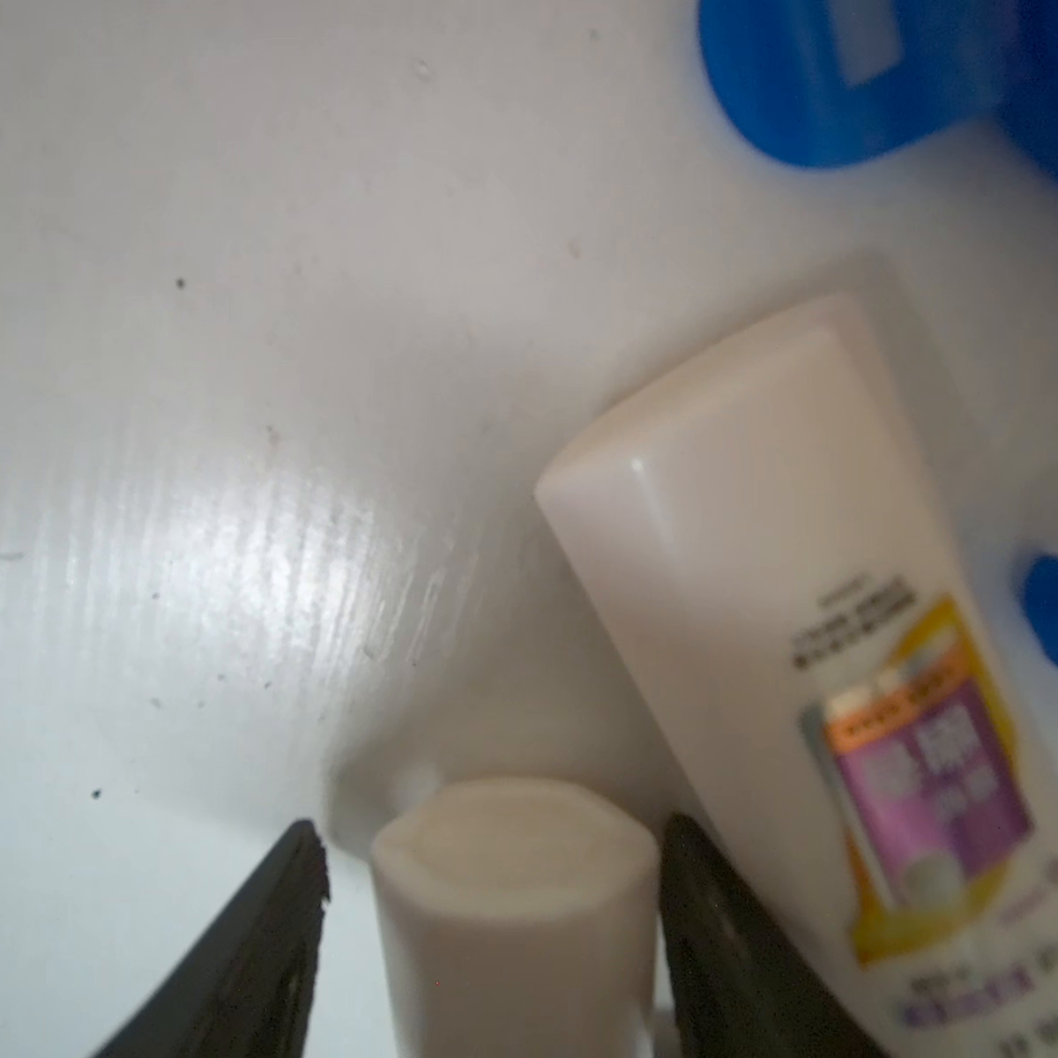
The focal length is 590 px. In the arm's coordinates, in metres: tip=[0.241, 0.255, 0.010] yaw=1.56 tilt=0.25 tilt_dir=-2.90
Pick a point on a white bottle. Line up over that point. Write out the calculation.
White bottle: pixel (936, 964)
Going straight down, the gripper lands at: (486, 854)
Error right in the image ≈ 0.054 m
Error up in the image ≈ 0.008 m, ignoring height (the point only appears below the landing spot because of the viewpoint)
Image right, in the arm's axes = (cos(yaw), sin(yaw)) = (cos(1.56), sin(1.56)) = (0.011, 1.000)
Image up, in the arm's axes = (-sin(yaw), cos(yaw)) = (-1.000, 0.011)
Move = error right * image right + error up * image up = 0.054 * (0.011, 1.000) + 0.008 * (-1.000, 0.011) = (-0.007, 0.054) m
Goal = tip + move = (0.241, 0.255) + (-0.007, 0.054) = (0.234, 0.309) m
Distance to move = sqrt((-0.007)^2 + 0.054^2) = 0.054 m
Lined up before moving (within 0.02 m)? 0.054 >= 0.02, so no
